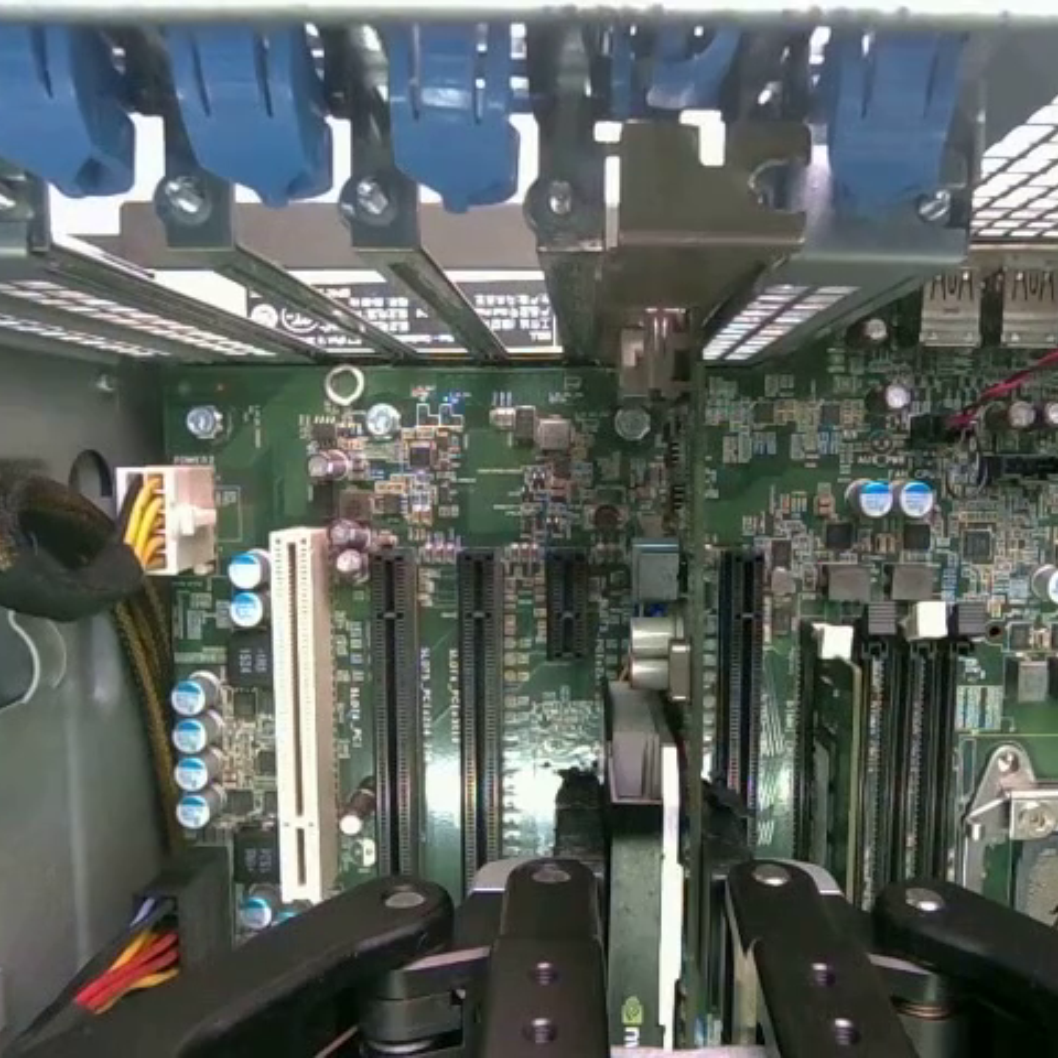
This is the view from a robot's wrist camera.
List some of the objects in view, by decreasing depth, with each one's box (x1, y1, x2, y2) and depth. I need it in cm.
white power connector: [117, 465, 216, 575], 18.6 cm
blue plastic clip: [646, 26, 741, 110], 8.5 cm
blue plastic clip: [381, 22, 518, 212], 7.9 cm
blue plastic clip: [165, 24, 333, 205], 7.8 cm
blue plastic clip: [822, 31, 965, 216], 7.8 cm

